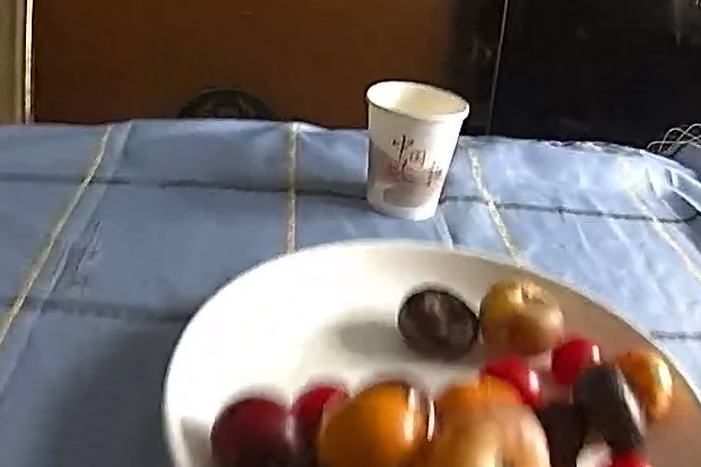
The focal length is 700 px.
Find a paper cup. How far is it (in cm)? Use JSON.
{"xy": [415, 120], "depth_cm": 45.0}
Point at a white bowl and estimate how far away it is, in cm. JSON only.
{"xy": [302, 319], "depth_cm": 36.3}
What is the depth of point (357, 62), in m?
1.234
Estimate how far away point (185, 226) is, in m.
0.465
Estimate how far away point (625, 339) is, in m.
0.350
